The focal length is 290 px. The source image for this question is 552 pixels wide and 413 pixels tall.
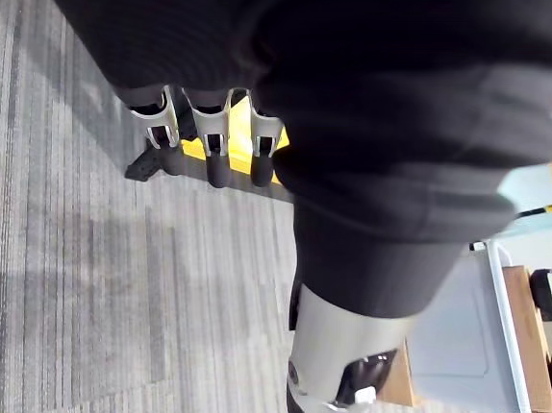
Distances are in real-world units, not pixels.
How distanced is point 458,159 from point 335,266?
0.032 meters

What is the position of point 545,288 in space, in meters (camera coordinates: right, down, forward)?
(0.787, 0.240, 0.841)

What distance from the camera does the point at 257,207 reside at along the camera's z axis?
0.880 meters

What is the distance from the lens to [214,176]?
0.530ft

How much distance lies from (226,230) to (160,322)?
274 millimetres

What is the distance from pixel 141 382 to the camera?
1.782 feet

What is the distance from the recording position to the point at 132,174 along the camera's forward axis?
649 mm

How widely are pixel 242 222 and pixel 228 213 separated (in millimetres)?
52

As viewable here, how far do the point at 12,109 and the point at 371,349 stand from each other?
69.8cm

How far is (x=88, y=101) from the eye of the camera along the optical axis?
621 mm

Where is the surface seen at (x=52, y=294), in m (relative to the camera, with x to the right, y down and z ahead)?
(-0.384, 0.151, 0.494)

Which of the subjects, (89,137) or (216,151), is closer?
(216,151)

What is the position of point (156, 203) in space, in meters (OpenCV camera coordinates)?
(-0.272, -0.007, 0.661)

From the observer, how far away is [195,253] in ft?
2.275

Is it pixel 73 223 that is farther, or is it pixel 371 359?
pixel 73 223

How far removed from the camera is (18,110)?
0.529m

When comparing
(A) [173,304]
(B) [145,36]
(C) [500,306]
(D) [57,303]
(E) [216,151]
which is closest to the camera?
(B) [145,36]

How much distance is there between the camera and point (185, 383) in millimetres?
592

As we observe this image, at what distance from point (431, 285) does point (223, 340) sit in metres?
0.701

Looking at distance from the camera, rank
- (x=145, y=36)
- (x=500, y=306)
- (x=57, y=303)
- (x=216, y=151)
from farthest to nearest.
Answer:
(x=500, y=306)
(x=57, y=303)
(x=216, y=151)
(x=145, y=36)

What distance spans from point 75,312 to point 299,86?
0.616 meters

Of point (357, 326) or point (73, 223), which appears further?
point (73, 223)

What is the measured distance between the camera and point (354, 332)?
7.1 cm
